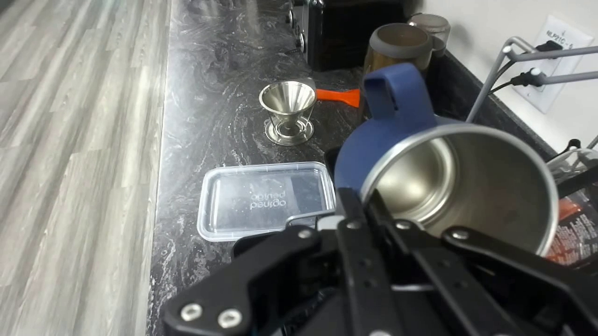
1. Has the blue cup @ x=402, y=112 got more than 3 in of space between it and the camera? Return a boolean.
true
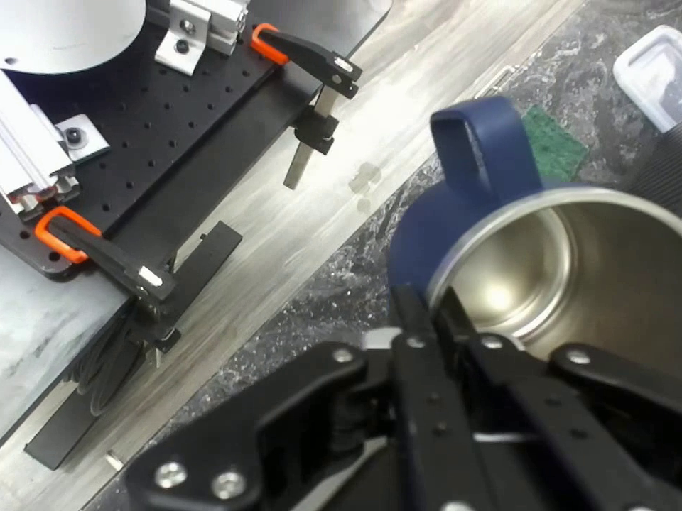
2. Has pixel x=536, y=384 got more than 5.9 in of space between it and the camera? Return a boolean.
false
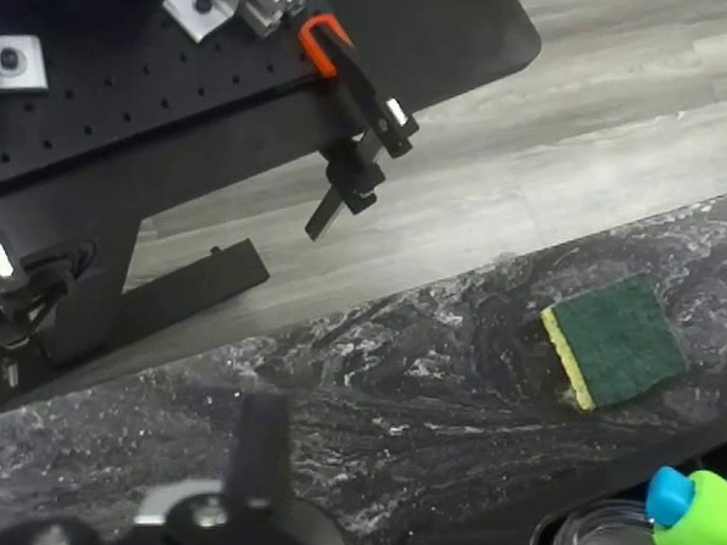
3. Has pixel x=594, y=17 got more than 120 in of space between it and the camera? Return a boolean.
false
